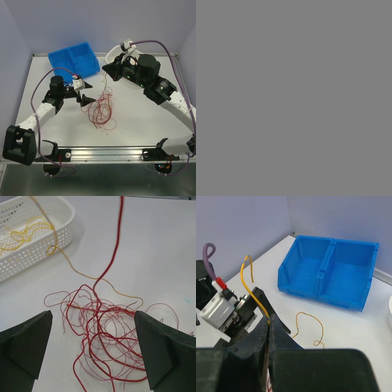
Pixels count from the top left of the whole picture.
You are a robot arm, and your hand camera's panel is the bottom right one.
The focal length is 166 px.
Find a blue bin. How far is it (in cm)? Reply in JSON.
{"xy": [309, 286], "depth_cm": 65.9}
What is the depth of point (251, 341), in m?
0.086
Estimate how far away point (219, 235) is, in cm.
65.8
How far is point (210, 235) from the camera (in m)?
0.635
